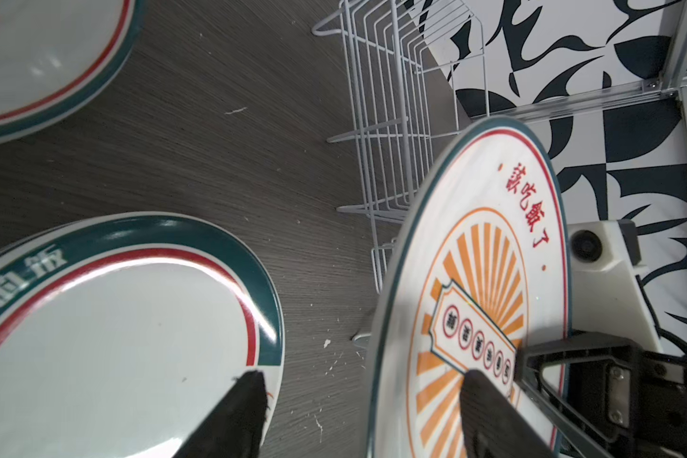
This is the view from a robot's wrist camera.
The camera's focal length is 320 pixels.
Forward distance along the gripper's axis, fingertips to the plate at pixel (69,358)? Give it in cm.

About 4.0 centimeters.

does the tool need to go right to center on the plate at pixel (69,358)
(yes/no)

No.

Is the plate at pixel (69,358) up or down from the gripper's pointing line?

Down.

